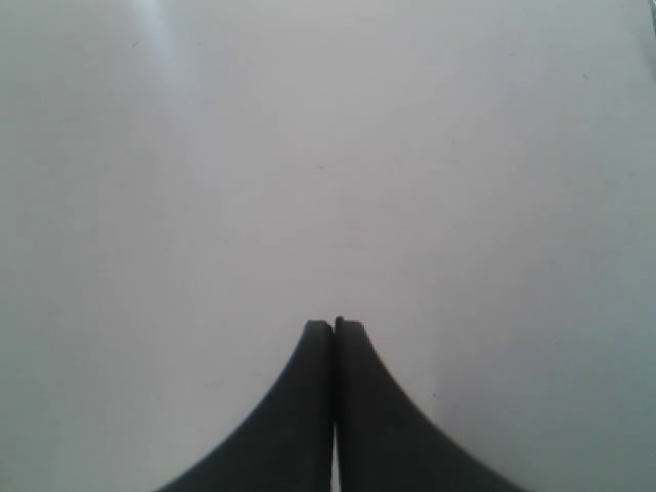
Distance to the surface at (271,363) exceeds distance to the surface at (375,466) by how much? Use mm. 171
Estimate the depth separation of the surface at (255,222) relative to the surface at (580,285). Use mm. 40
Now determine: the surface at (67,89) or the surface at (619,338), which is farther from the camera? surface at (67,89)
For this image, determine the depth of the surface at (84,57). Use mm. 431
